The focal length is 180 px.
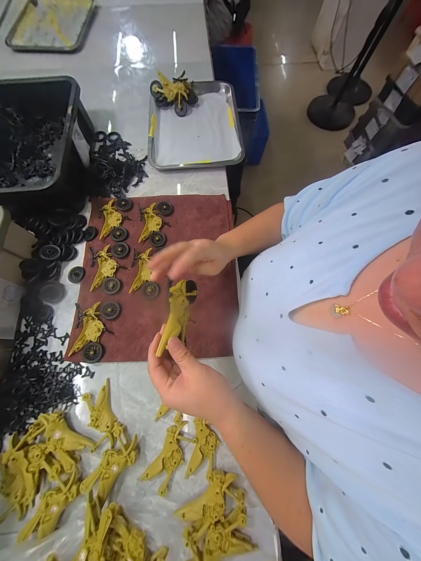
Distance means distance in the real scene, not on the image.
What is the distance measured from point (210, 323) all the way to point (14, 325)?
0.394 metres

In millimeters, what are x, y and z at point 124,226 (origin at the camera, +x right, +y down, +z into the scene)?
(-209, -133, 434)

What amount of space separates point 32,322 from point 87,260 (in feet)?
0.542

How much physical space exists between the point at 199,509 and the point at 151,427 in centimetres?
13.4

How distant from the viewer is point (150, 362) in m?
0.218

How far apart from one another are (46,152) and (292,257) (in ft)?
2.382

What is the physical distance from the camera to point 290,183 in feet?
5.618

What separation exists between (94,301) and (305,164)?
204.2cm

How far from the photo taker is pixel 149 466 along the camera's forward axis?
0.989 feet

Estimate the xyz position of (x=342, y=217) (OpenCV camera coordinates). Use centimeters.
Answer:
(16.1, -7.7, 21.7)

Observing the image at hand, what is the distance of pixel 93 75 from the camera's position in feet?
2.062

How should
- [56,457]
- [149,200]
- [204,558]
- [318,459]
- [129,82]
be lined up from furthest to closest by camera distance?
[129,82] > [149,200] > [56,457] > [204,558] > [318,459]

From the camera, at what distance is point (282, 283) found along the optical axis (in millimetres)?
249

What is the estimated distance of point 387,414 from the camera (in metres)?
0.139

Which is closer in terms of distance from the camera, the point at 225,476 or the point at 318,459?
the point at 318,459

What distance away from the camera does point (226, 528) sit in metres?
0.271

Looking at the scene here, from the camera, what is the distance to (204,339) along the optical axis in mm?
357

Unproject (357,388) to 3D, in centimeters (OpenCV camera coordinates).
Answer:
(12.9, 9.5, 15.6)

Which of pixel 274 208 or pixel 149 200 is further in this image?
pixel 149 200

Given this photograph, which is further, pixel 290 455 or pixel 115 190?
pixel 115 190

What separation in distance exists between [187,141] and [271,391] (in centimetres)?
64.5

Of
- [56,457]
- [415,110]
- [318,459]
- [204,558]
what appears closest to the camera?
[318,459]

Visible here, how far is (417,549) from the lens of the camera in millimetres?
124
